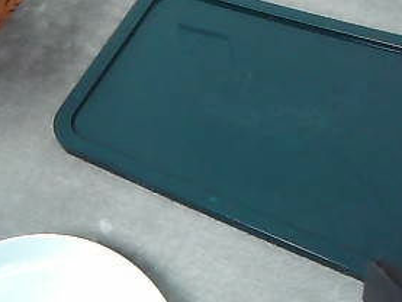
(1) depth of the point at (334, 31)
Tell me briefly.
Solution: Around 44.7 centimetres.
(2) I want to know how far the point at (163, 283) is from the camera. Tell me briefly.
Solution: Roughly 37.5 centimetres from the viewpoint.
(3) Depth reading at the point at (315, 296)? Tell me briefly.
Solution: Looks like 36.2 centimetres.
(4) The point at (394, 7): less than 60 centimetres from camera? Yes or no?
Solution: yes
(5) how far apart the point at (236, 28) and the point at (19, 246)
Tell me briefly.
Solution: Approximately 21.1 centimetres.
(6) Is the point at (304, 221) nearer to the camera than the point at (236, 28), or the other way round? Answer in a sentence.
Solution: It's the point at (304, 221).
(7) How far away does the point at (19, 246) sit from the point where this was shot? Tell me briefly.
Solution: About 38.0 centimetres.
